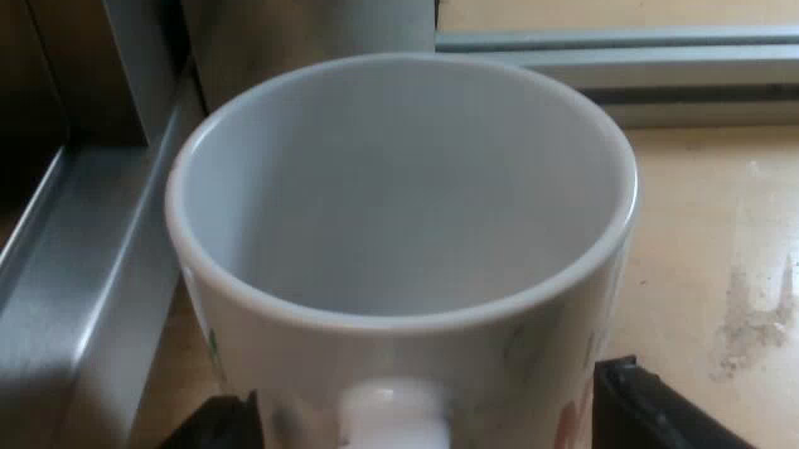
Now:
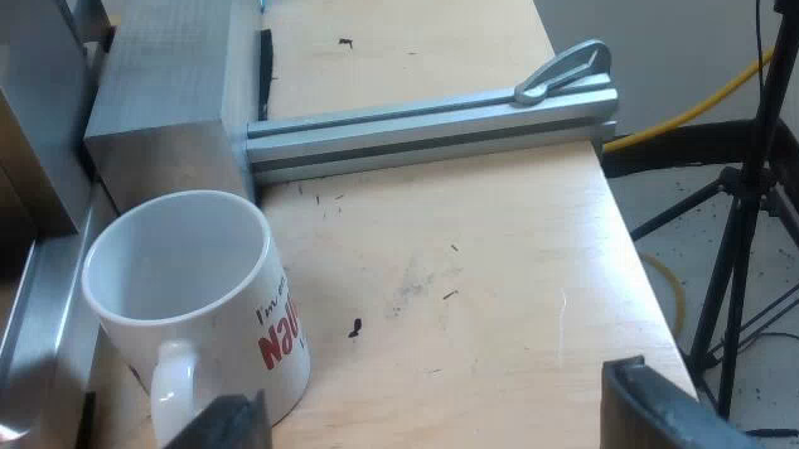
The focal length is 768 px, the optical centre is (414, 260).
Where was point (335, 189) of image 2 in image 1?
hidden
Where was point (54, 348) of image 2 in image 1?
[73, 358]
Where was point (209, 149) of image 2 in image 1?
[394, 37]
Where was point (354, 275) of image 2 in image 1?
[624, 293]
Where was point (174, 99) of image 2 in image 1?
out of view
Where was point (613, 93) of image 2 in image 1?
out of view
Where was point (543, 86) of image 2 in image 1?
out of view
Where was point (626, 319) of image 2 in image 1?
out of view
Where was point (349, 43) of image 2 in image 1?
out of view
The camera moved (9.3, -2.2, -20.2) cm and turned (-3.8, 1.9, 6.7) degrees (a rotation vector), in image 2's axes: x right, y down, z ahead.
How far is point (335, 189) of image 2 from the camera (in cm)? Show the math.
In image 1: hidden, so can't triangulate
Estimated depth: about 50.2 cm
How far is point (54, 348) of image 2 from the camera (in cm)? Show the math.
In image 1: (73, 358)
Lens distortion: small
With the camera's turn undone = (73, 358) rotated by (3.8, -1.9, -6.7) degrees = (56, 349)
Shift in x = 56 - 54 = 2 px, too small to triangulate
Estimated depth: about 36.1 cm
